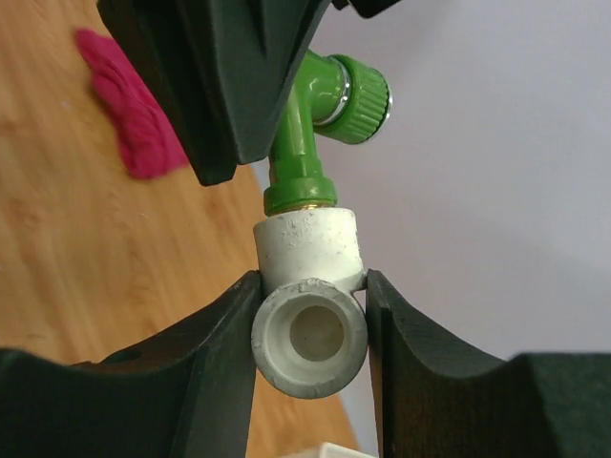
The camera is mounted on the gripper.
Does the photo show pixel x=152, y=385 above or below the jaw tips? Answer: below
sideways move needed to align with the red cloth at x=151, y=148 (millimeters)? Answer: left 215 millimeters
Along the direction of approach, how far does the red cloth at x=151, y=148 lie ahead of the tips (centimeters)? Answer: around 31.4 centimeters
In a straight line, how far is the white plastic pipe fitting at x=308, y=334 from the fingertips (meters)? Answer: around 0.023 meters
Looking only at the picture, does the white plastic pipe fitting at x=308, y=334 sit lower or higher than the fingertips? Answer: lower
